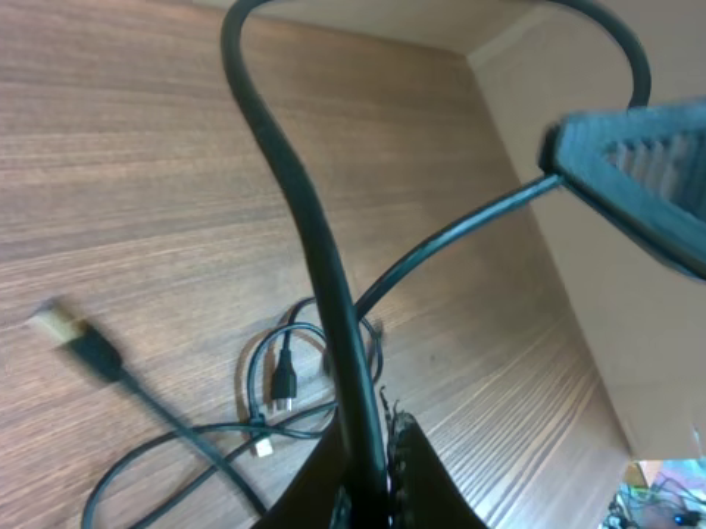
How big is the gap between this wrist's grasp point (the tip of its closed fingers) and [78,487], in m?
0.30

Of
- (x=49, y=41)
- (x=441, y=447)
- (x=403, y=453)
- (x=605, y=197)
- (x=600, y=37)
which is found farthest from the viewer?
(x=600, y=37)

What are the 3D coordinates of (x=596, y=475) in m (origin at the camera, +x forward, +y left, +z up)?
(0.711, -0.377, -0.327)

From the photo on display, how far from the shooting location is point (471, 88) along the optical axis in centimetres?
84.2

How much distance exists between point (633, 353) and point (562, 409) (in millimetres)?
187

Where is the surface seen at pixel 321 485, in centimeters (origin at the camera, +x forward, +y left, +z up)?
(6.4, 0.4, -3.0)

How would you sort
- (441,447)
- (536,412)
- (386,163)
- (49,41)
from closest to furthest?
(49,41) → (441,447) → (386,163) → (536,412)

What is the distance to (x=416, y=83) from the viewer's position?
728mm

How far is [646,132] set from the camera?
14.2 cm

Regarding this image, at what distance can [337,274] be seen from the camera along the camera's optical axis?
0.09 meters

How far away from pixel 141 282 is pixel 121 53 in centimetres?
20.9

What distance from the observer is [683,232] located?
0.14 metres

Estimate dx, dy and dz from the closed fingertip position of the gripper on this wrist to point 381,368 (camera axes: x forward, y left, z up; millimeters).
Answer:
(410, -26, -76)

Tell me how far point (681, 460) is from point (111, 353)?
876 mm

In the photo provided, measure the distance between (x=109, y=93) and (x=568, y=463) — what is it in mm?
727

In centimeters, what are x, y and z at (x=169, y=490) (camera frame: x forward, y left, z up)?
(34.4, 12.9, -16.0)

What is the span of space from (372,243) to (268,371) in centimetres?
20.3

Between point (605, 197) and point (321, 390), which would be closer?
point (605, 197)

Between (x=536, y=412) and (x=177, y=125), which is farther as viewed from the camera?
(x=536, y=412)

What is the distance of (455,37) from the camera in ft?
2.59

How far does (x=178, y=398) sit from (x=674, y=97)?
2.508 feet

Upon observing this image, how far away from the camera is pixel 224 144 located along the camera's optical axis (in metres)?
0.47

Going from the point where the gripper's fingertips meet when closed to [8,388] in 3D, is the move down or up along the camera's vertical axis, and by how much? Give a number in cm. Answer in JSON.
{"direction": "down", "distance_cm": 4.3}

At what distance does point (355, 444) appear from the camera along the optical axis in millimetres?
74

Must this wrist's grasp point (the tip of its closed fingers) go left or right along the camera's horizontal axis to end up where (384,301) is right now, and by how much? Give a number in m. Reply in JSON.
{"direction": "right", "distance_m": 0.031}

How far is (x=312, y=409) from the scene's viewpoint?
1.431 feet

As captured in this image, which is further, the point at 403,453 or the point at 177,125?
the point at 177,125
